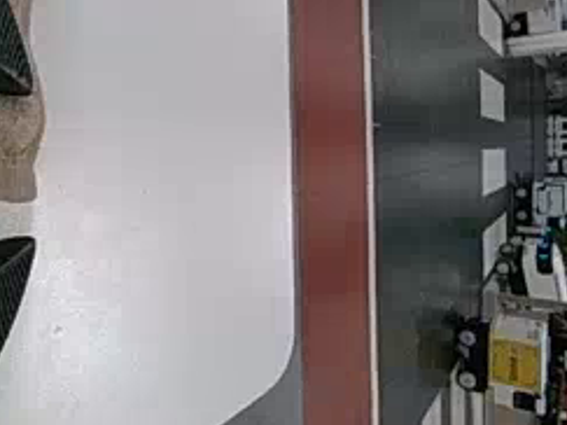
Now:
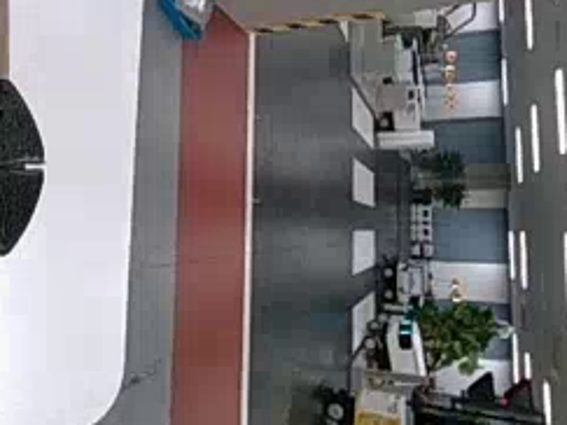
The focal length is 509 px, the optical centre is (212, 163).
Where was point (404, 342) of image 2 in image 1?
[544, 266]
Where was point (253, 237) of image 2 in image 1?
[375, 163]
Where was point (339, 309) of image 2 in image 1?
[467, 234]
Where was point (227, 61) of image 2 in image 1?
out of view
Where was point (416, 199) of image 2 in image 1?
[554, 110]
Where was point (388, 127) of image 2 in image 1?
[521, 31]
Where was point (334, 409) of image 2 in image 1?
[466, 336]
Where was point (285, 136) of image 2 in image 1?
[404, 52]
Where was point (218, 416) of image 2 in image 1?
[346, 344]
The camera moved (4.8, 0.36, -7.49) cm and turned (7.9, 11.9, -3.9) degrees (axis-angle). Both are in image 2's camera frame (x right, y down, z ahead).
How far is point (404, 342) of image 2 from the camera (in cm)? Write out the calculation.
In image 1: (544, 266)
Lens distortion: small
Corrected for the turn = (544, 266) rotated by (-7.9, -11.9, 3.9) degrees = (410, 345)
Parallax in x = 410 - 404 = 6 px, too small to triangulate
Depth by eye ~ 666.2 cm
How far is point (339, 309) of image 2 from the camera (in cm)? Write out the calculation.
In image 1: (467, 234)
Lens distortion: small
Corrected for the turn = (467, 234) rotated by (-7.9, -11.9, 3.9) degrees = (344, 312)
Parallax in x = 344 - 339 = 5 px, too small to triangulate
Depth by eye ~ 549.5 cm
